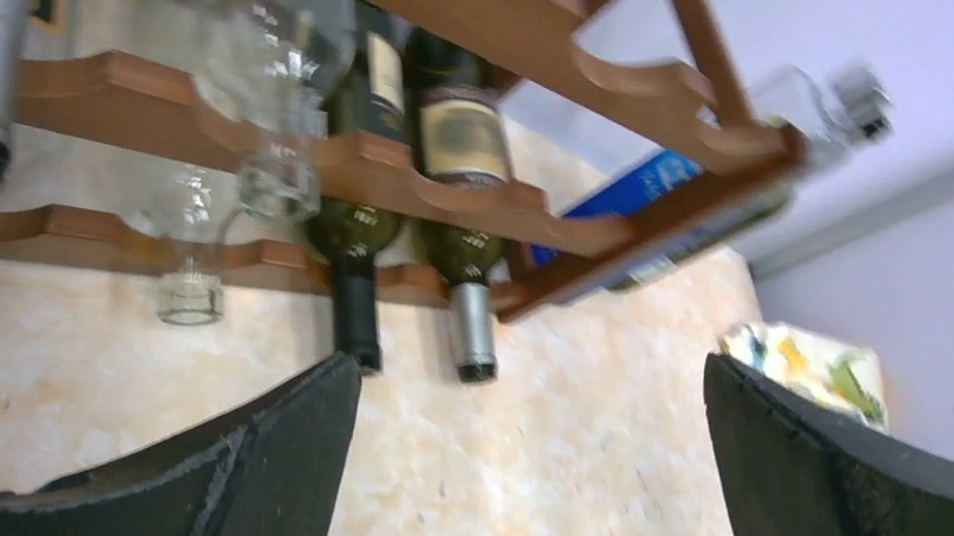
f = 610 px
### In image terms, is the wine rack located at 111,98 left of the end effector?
yep

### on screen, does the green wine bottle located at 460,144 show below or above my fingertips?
The green wine bottle located at 460,144 appears above the fingertips in the camera image.

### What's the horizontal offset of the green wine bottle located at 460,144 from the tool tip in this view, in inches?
2.0 in left, more or less.

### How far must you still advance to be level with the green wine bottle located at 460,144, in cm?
28.9 cm from the fingertips.

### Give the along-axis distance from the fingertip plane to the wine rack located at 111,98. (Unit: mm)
104 mm in the pointing direction.

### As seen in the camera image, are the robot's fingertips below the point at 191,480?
Nope.

